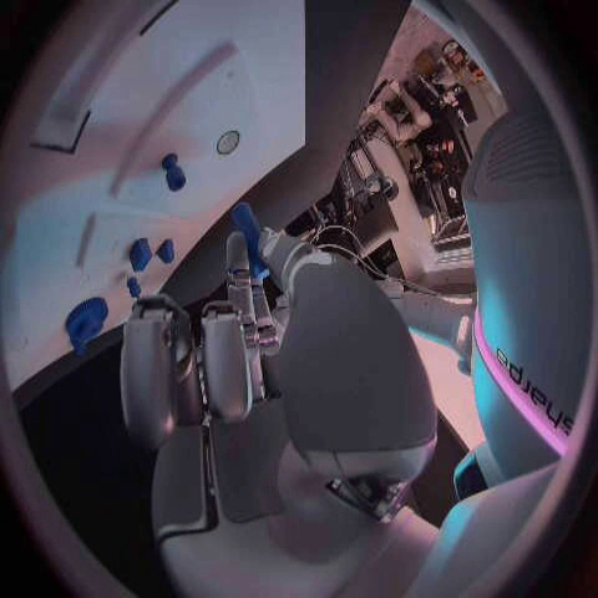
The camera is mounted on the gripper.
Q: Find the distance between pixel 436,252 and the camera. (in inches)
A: 96.1 inches
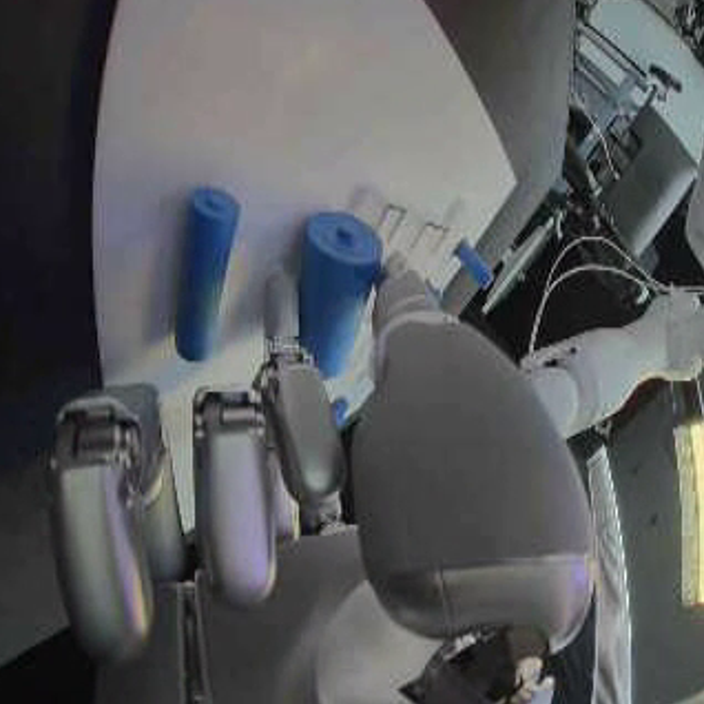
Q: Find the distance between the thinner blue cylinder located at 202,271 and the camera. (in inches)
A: 3.0 inches
